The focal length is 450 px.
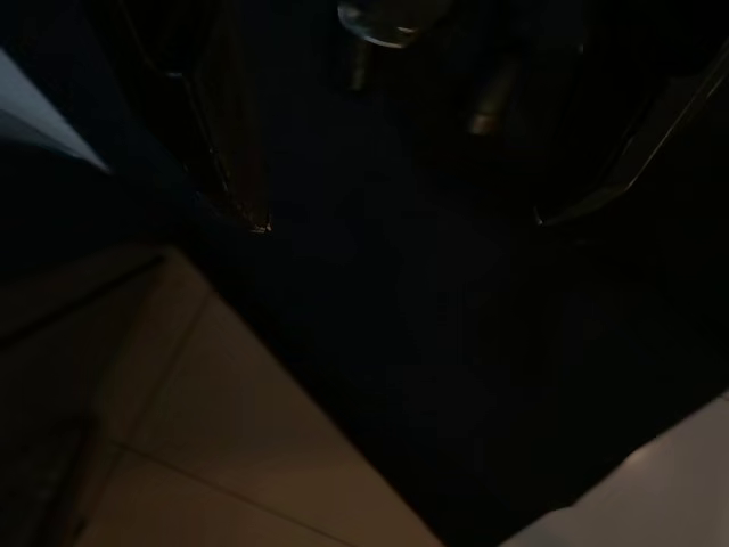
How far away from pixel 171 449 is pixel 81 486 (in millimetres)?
141

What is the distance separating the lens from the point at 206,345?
2.514 ft

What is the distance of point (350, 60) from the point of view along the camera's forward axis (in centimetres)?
62.6

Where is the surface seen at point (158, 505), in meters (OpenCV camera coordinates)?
(-0.384, 0.411, 0.830)

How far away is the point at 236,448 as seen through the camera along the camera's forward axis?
809 millimetres

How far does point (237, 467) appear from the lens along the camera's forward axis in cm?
81.7

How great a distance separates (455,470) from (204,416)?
1.523 feet

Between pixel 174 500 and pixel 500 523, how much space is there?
615 millimetres

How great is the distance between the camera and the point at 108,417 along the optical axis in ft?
2.63

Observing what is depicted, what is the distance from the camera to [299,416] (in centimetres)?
79.8

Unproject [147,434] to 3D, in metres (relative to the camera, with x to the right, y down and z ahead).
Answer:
(-0.391, 0.272, 0.803)

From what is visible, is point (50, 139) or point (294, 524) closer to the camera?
point (50, 139)

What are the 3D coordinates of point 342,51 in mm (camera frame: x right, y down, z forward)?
(-35, -316, 622)

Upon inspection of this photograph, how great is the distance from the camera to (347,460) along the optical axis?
821 millimetres

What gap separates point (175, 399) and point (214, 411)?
0.07 metres

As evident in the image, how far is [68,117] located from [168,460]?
1.912ft

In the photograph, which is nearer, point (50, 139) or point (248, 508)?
point (50, 139)

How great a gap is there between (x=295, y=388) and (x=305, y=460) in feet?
0.47

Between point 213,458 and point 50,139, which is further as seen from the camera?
point 213,458

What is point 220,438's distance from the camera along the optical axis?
2.642ft

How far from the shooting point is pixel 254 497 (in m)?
0.83
